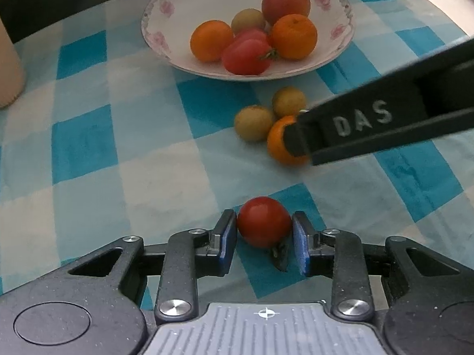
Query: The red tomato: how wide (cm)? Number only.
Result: 2.5
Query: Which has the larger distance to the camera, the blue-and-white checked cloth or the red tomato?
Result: blue-and-white checked cloth
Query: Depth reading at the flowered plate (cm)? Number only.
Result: 25.5
